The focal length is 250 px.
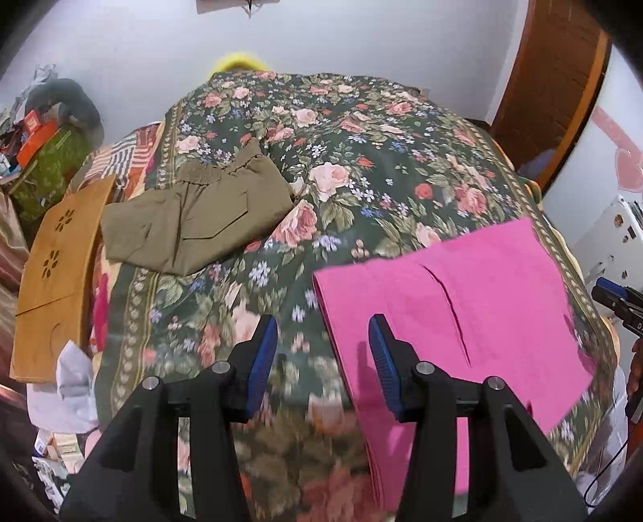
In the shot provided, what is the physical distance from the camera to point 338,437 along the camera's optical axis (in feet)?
0.44

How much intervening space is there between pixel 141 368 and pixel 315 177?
316 millimetres

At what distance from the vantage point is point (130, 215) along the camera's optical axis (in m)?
0.32

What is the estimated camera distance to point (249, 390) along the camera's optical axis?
7.0 cm

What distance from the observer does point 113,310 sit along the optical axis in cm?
22.3

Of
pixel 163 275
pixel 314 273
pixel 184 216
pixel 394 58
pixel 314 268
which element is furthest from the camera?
pixel 394 58

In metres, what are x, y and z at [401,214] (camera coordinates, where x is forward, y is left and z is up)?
(0.289, -0.096, 0.054)

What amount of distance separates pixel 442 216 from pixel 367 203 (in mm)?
107

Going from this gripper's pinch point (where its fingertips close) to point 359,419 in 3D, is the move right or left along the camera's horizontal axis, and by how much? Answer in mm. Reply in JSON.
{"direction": "right", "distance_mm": 24}

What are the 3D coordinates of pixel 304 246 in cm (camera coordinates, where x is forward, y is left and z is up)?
(25.9, 2.0, 1.2)

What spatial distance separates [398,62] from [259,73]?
1218 millimetres

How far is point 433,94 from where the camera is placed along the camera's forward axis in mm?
1454

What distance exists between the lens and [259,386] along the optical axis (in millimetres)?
79

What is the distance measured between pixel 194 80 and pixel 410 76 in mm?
1382

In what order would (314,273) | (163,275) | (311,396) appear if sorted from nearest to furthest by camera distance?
1. (311,396)
2. (314,273)
3. (163,275)

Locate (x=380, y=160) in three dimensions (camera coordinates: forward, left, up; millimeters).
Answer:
(316, -79, 135)

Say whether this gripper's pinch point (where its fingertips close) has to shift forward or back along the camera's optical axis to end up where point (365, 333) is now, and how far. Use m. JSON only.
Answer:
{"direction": "forward", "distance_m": 0.038}

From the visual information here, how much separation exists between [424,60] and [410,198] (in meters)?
1.67

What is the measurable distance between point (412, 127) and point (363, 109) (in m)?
0.12

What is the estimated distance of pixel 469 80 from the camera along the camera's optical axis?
53.01 inches

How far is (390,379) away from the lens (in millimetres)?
78

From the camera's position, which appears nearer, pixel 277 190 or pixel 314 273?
pixel 314 273

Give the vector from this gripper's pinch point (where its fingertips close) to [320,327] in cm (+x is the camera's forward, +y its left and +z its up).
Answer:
(6.2, 0.2, -2.1)

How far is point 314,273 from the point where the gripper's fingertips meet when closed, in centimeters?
7.6

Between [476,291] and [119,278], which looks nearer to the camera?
[476,291]

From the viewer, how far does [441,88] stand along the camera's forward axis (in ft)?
4.63

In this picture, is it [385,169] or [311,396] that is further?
[385,169]
